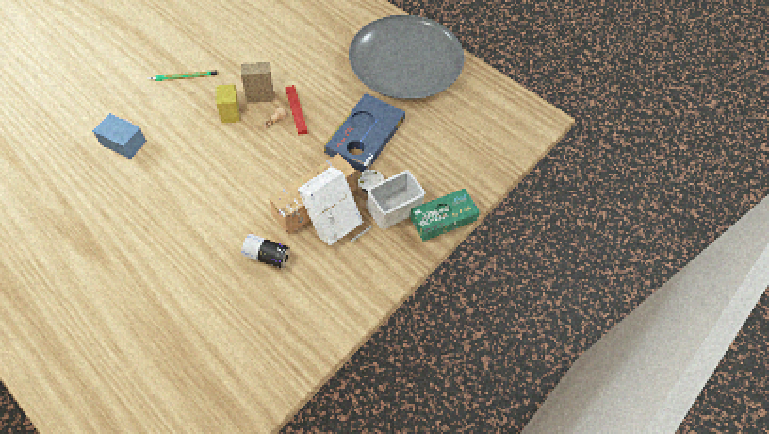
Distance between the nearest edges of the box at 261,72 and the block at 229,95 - 13 mm
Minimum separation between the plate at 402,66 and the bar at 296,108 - 102 mm
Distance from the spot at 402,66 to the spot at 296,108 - 207 mm
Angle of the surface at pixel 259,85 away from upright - 0 degrees
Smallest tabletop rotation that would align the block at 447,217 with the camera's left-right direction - 25 degrees
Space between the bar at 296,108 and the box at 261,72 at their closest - 21 mm
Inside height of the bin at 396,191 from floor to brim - 43 mm
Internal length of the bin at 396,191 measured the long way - 67 mm
